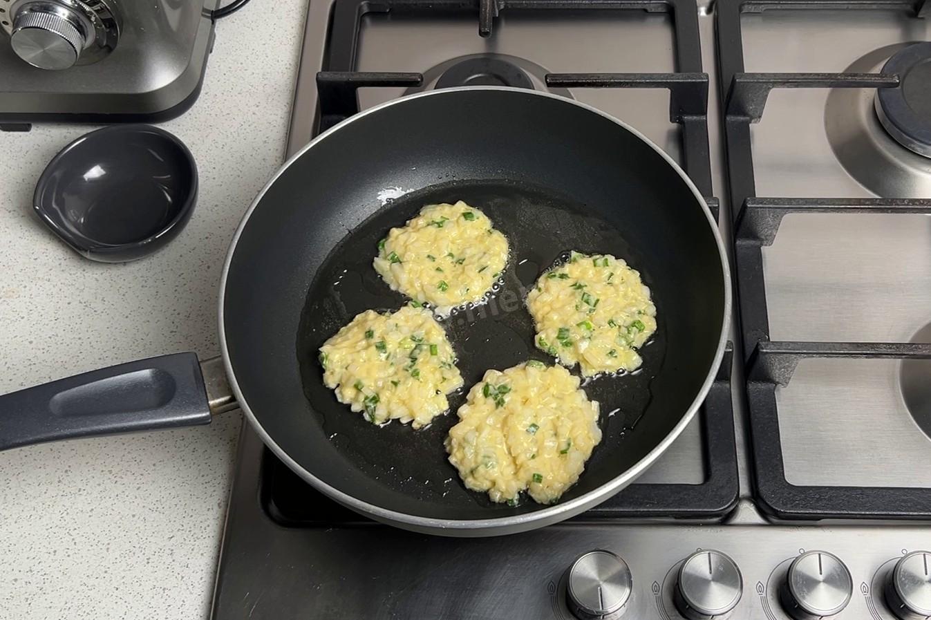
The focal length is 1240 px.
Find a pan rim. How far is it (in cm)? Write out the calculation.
Location: (494, 521)
Edges: (230, 383), (729, 332)
Apparent size = √((729 - 230)² + (383 - 332)²) = 502 px
Actual size ≈ 24.6 cm
Distance from the camera = focal length · actual size / apparent size = 1240 · 24.6 / 502 = 60.8 cm
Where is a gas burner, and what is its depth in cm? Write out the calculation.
Location: (488, 72)
Edges: (424, 72), (571, 95)
Apparent size = √((571 - 424)² + (95 - 72)²) = 149 px
Actual size ≈ 9.4 cm
Distance from the camera = focal length · actual size / apparent size = 1240 · 9.4 / 149 = 78.2 cm
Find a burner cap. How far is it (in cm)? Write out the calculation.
Location: (484, 74)
Edges: (440, 75), (529, 77)
Apparent size = √((529 - 440)² + (77 - 75)²) = 89 px
Actual size ≈ 5.6 cm
Distance from the camera = focal length · actual size / apparent size = 1240 · 5.6 / 89 = 78.0 cm
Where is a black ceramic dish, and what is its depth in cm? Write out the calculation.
Location: (118, 192)
Edges: (36, 212), (196, 171)
Apparent size = √((196 - 36)² + (212 - 171)²) = 165 px
Actual size ≈ 10.0 cm
Distance from the camera = focal length · actual size / apparent size = 1240 · 10.0 / 165 = 75.2 cm
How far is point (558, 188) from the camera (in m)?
0.775
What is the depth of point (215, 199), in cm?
77.0
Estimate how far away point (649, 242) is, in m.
0.749
